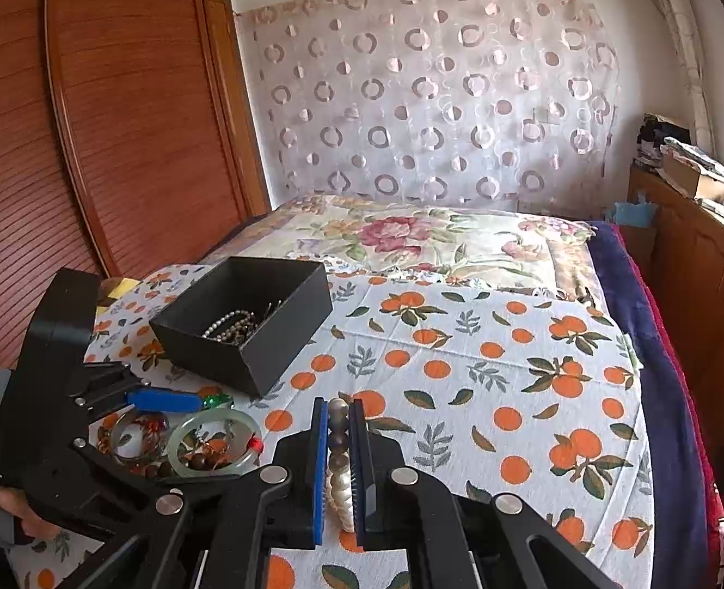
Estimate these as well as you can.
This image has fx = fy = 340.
viewer distance to the surface at (295, 133): 210.1 centimetres.
the surface at (353, 568) distance from the surface at (190, 182): 131.2 centimetres.
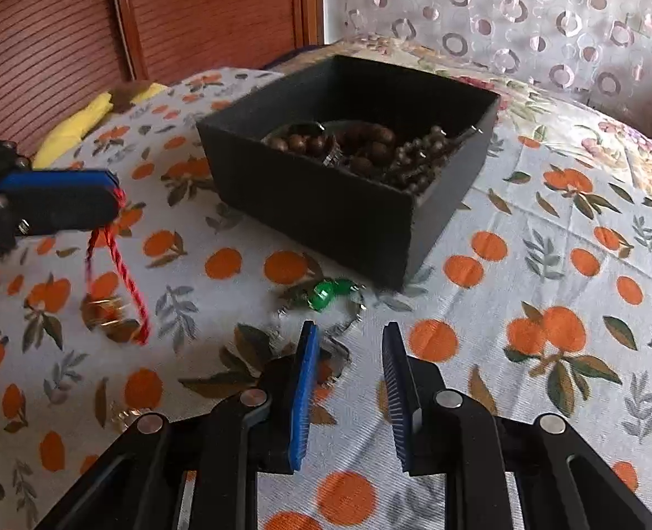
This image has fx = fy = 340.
viewer distance to the surface at (592, 134): 75.3 centimetres.
the surface at (352, 283) distance from the surface at (433, 123): 12.6 centimetres.
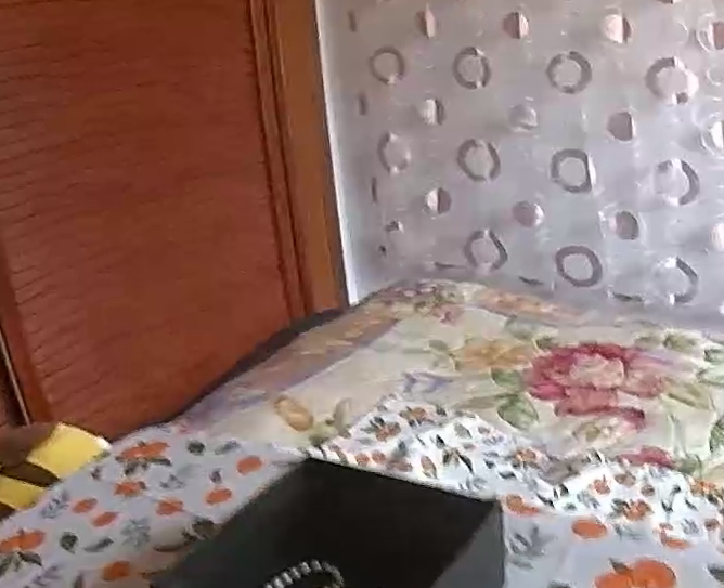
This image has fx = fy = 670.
viewer distance to the surface at (333, 80): 241.4 centimetres.
the surface at (179, 270) distance from the surface at (364, 141): 132.4 centimetres.
